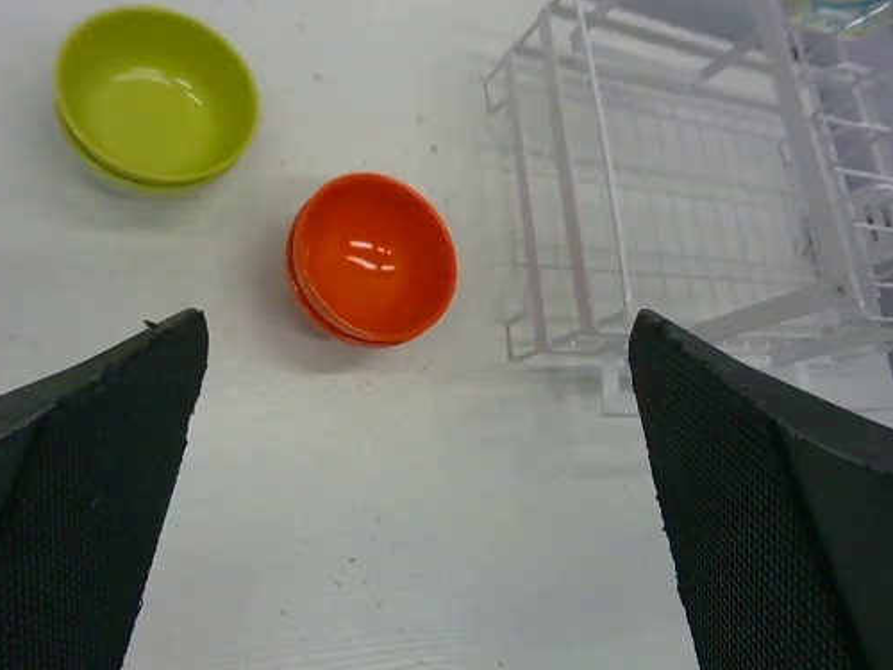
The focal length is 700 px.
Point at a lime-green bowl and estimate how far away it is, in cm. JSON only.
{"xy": [158, 97], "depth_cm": 44.5}
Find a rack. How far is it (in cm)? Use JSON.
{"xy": [768, 188], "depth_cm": 75.5}
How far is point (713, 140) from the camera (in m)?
0.741
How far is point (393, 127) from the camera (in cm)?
56.1
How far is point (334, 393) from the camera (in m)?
0.466
